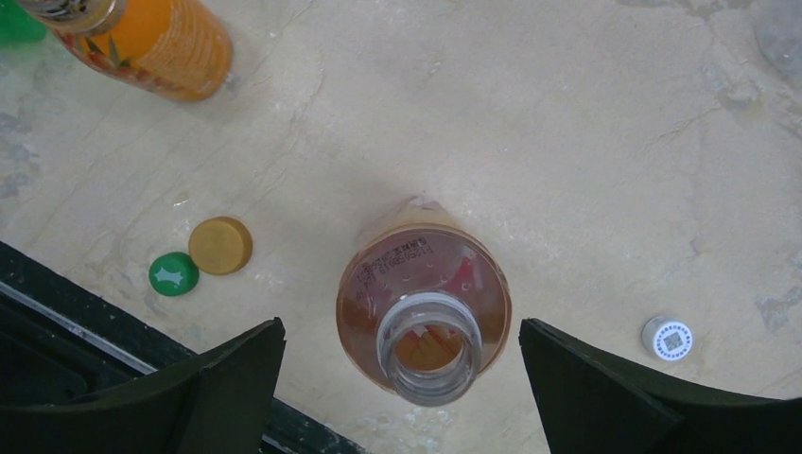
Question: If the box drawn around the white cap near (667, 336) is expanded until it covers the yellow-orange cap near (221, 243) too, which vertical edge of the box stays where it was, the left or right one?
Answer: right

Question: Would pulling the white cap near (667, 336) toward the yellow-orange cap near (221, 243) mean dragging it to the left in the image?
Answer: yes

